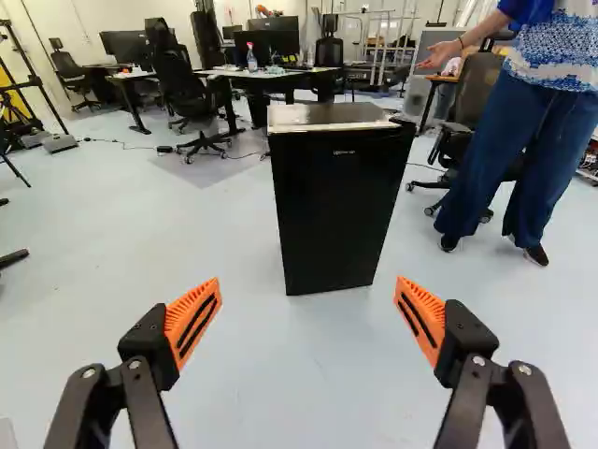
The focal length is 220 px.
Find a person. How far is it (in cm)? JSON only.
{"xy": [523, 140], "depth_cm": 94.8}
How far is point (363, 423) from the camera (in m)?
0.744
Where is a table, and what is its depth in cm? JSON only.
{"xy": [322, 70], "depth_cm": 220.8}
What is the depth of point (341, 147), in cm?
68.9
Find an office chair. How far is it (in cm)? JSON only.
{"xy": [467, 112], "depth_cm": 146.5}
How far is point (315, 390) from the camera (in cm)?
81.5
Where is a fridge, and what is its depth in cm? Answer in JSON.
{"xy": [341, 210], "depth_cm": 84.0}
